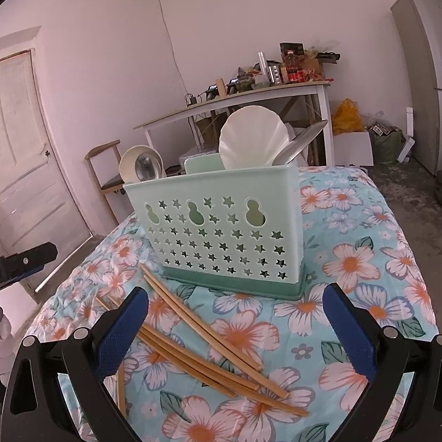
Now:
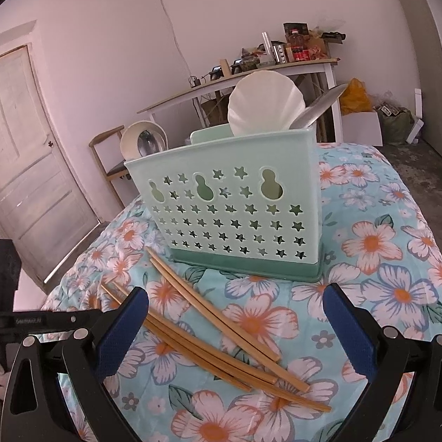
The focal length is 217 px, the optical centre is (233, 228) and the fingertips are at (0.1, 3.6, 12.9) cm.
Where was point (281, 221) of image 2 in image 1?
[264, 245]
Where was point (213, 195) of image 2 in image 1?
[204, 221]
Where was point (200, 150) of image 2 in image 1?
[193, 180]
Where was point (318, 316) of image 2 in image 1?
[298, 331]
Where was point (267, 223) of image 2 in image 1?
[252, 246]
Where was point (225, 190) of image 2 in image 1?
[214, 216]
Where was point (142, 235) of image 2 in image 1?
[137, 252]
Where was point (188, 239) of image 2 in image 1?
[180, 258]
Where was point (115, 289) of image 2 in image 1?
[110, 302]
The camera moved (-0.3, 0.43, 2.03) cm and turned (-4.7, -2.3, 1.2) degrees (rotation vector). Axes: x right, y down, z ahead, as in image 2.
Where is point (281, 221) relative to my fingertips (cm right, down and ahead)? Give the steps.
In image 1: (264, 245)
Lens distortion: small
Without the rotation = (264, 245) rotated by (4.7, 2.3, -1.2) degrees = (273, 226)
Parallax in x = 273 - 281 = -8 px, too small to triangulate
Depth by eye ≈ 16.8 cm
Right of the camera = (x - centre x) × depth / focal length = (281 - 233) × 16.8 / 217 = 3.7 cm
Down from the camera = (y - centre y) × depth / focal length = (221 - 228) × 16.8 / 217 = -0.5 cm
From the fingertips = (right, down, depth) - fingertips = (3.7, -0.5, 16.8) - (0.1, 3.6, 12.9) = (3.6, -4.1, 3.9) cm
Between the fingers? no
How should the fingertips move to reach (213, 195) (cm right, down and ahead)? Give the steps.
In image 1: (204, 221)
Lens distortion: small
Without the rotation = (204, 221) rotated by (4.7, 2.3, -1.2) degrees = (212, 204)
Parallax in y = 204 - 195 = 9 px, too small to triangulate
Depth by eye ≈ 17.8 cm
Right of the camera = (x - centre x) × depth / focal length = (213 - 233) × 17.8 / 217 = -1.6 cm
Down from the camera = (y - centre y) × depth / focal length = (195 - 228) × 17.8 / 217 = -2.7 cm
From the fingertips = (right, down, depth) - fingertips = (-1.6, -2.7, 17.8) - (0.1, 3.6, 12.9) = (-1.7, -6.3, 4.9) cm
Between the fingers? no
